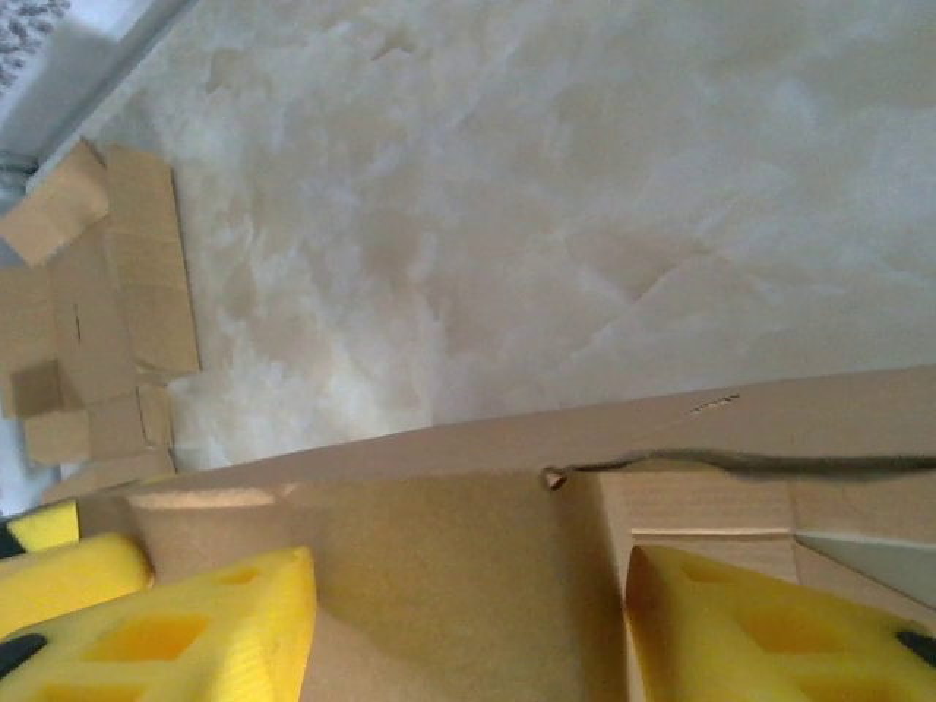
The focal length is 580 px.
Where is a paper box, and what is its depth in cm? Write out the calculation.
Location: (95, 321)
Opposite edges: (68, 157), (103, 402)
Size in pixels = sqrt((103 - 68)^2 + (402 - 157)^2) = 247 px
Physical size ≈ 20.1 cm
Distance from the camera = focal length * physical size / size in pixels = 580 * 20.1 / 247 = 47.2 cm
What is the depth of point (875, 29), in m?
0.166
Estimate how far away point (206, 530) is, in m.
0.110
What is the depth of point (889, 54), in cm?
16.4
